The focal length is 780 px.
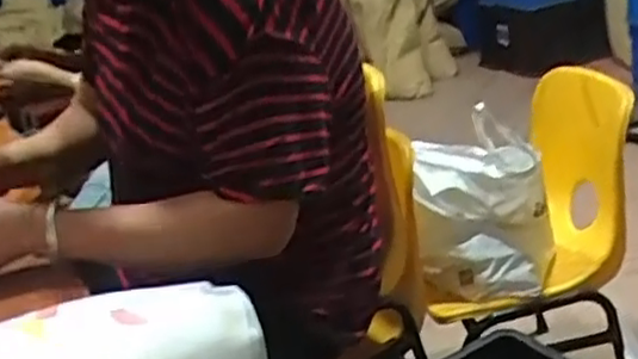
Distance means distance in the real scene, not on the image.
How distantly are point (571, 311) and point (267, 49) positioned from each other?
0.686 meters

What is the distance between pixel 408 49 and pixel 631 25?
2.473 feet

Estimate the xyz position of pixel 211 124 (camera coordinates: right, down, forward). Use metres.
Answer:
(-0.107, -0.055, 0.778)

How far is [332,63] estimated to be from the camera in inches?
34.03

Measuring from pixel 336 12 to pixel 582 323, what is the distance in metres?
0.650

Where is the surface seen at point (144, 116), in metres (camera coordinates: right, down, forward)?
(-0.201, -0.073, 0.904)

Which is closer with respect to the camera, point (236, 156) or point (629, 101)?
point (236, 156)

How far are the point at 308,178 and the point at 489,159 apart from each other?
1.405 feet

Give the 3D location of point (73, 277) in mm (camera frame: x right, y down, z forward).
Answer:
(-258, 103, 830)

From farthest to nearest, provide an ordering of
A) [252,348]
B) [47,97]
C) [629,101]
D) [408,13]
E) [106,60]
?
[408,13]
[47,97]
[629,101]
[106,60]
[252,348]

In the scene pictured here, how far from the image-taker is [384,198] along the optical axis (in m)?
1.022

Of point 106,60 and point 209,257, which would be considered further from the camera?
point 106,60

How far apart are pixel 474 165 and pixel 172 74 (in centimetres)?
48.9

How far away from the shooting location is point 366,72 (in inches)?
38.67

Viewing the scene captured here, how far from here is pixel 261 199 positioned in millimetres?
782

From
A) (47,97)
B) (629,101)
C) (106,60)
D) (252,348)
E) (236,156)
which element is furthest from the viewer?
(47,97)

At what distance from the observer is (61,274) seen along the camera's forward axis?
82.8 centimetres

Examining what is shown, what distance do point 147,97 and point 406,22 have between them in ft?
6.185

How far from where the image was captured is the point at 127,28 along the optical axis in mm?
941

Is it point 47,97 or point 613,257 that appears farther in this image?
point 47,97

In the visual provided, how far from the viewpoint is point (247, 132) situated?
0.767 m

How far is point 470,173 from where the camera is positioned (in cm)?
115.6

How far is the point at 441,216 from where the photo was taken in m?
1.228
